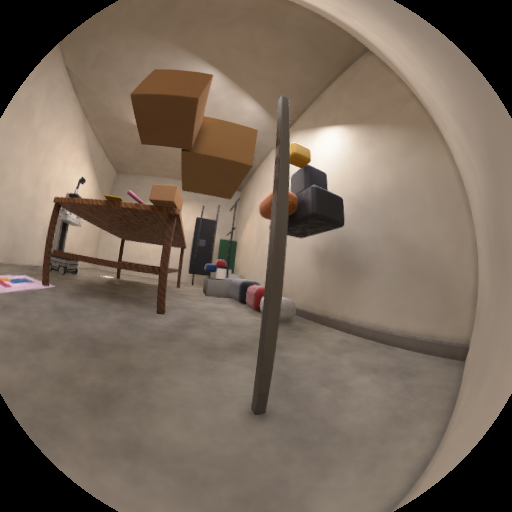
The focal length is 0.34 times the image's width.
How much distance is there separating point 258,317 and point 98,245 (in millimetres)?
4729

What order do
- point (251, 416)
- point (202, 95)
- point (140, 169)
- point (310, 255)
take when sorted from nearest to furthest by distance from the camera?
1. point (251, 416)
2. point (202, 95)
3. point (310, 255)
4. point (140, 169)

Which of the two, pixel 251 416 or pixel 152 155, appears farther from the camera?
pixel 152 155

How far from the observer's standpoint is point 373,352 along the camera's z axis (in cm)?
65.3

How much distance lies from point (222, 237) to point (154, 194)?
3685 millimetres

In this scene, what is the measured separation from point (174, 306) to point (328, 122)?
249.5 centimetres

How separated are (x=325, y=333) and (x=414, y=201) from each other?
3.362 ft

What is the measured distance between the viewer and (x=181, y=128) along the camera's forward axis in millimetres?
401

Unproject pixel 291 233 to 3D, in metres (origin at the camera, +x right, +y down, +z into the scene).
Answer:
(0.270, -0.171, 1.308)

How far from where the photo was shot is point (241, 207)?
455.5 cm

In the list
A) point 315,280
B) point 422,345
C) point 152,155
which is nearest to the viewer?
point 422,345

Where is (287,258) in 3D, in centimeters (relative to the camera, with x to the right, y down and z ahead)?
(37.3, 3.0, 204.9)

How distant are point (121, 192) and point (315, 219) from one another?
5161 millimetres

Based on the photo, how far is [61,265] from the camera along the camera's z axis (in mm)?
1319

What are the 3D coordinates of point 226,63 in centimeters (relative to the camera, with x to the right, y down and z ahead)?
(-36.1, -235.3, 117.4)

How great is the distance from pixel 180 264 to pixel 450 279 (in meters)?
3.368

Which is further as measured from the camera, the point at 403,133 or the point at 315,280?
the point at 315,280

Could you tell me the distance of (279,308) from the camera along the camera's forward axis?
0.344 m

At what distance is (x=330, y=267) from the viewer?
4.489 ft

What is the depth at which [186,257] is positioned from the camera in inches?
168.36

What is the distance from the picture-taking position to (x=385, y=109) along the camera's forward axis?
759 mm

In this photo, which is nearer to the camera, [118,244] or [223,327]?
[223,327]

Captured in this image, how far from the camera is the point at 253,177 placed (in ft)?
12.817
